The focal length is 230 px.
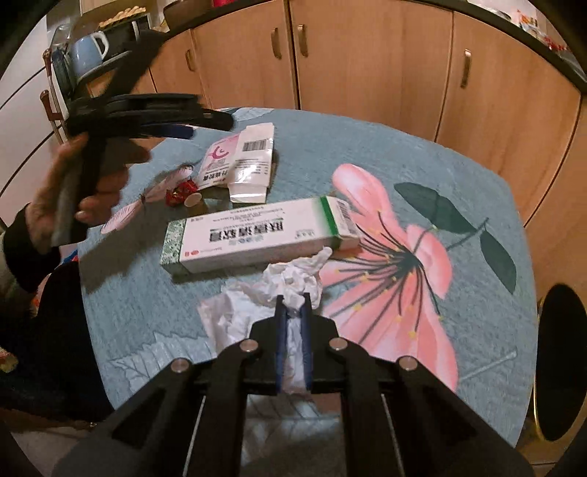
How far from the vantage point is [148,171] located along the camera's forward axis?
0.31 meters

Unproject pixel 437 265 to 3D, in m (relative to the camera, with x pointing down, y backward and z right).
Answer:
(0.018, -0.161, 0.119)

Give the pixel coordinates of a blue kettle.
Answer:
(88,48)

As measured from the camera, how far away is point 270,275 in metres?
0.15

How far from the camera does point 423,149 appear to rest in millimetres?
250

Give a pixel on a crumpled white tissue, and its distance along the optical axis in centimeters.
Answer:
[286, 283], 14.6 centimeters

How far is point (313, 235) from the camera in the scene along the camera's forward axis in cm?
16.6

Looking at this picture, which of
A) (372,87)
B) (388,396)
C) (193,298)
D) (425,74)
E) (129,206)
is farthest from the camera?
(372,87)

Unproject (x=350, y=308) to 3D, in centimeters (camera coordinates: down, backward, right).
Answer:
(4.6, -15.2, 4.0)

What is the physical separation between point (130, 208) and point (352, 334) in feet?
1.03

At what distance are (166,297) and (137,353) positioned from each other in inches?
2.31

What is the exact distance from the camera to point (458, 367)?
0.11 metres

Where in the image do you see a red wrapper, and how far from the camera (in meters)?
[181, 191], 0.234 meters

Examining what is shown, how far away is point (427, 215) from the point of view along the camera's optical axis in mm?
191

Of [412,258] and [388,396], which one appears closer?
[388,396]

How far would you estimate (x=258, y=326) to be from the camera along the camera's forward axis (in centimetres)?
9.1

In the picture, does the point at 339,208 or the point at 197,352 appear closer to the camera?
the point at 197,352

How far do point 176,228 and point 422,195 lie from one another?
0.794 feet

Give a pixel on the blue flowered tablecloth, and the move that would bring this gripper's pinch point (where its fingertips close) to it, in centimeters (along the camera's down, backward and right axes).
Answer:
(385, 154), offset (-14.9, -12.3, 11.4)

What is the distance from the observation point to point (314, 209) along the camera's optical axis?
18.1cm

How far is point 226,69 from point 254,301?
830 mm
